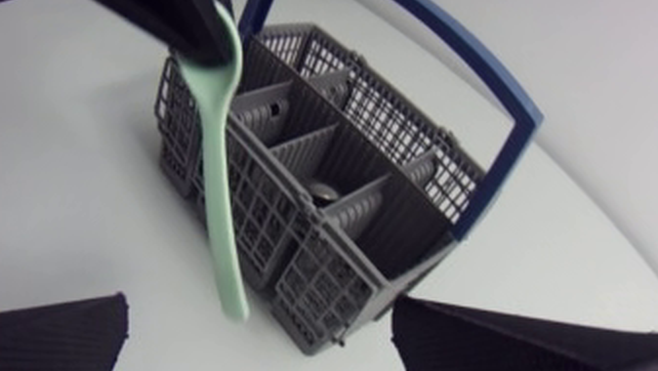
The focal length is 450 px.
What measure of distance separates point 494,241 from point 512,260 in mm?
29

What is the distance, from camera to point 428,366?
8.8cm

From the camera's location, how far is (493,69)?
0.685 feet

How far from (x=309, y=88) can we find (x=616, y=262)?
518 mm

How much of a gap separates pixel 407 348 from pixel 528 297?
383 millimetres

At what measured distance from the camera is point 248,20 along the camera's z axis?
31.9 cm

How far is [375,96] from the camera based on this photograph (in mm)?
361

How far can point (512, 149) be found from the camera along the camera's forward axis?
0.706ft

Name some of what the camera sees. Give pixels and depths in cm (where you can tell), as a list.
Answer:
- cutlery basket (362, 157): 29.6 cm
- pale mint-green utensil (221, 157)
- bright blue handle (424, 8): 22.1 cm

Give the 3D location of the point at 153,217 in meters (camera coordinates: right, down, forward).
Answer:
(-0.137, 0.025, 0.328)

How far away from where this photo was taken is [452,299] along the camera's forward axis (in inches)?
15.13

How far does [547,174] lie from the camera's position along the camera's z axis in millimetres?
605

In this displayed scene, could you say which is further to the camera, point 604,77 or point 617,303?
point 604,77

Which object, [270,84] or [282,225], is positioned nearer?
[282,225]

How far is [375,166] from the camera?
0.293 m

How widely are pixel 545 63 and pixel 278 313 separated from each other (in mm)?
557

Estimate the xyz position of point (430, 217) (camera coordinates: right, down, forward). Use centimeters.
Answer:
(6.4, 2.0, 27.3)

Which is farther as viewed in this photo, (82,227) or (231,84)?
(82,227)
